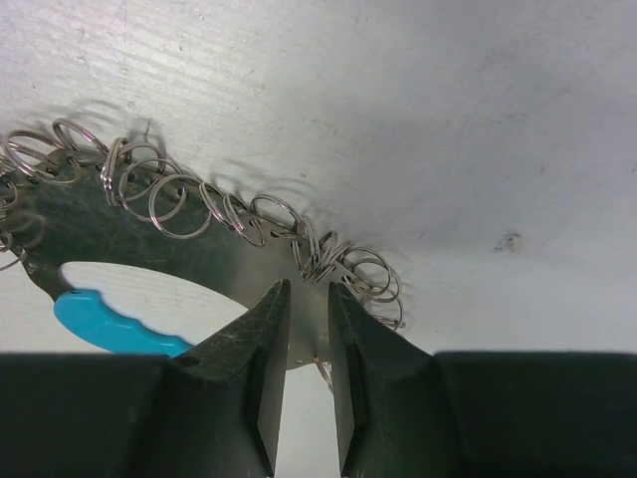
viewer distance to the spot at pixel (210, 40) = 11 cm
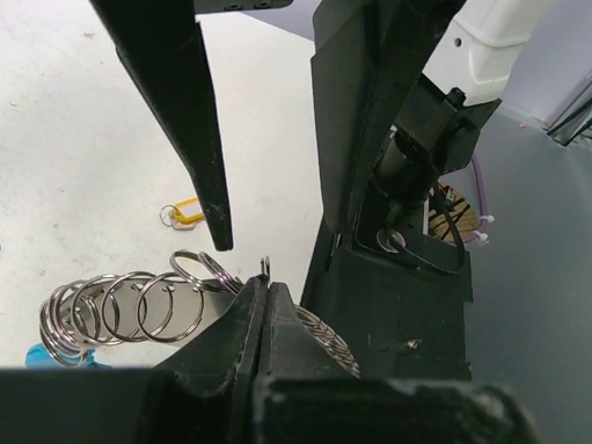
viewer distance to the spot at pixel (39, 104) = 43 cm
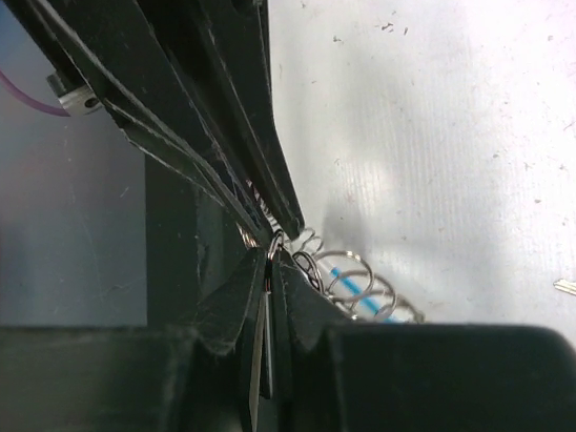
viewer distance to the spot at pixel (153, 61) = 11 cm
